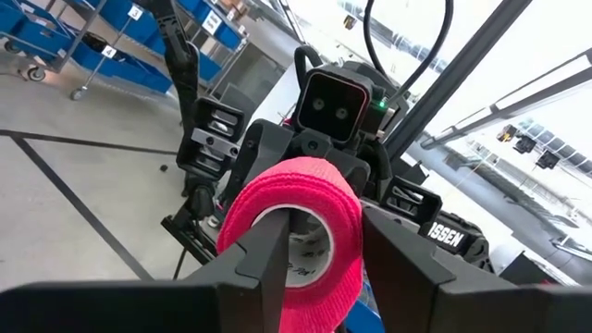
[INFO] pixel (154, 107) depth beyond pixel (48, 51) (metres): 1.7
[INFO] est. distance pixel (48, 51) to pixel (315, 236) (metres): 3.5
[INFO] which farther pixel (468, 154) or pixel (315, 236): pixel (468, 154)
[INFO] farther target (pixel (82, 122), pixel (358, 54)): pixel (358, 54)
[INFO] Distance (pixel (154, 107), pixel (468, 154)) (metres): 4.6
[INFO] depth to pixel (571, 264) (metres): 4.2
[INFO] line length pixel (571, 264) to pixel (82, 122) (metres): 6.2
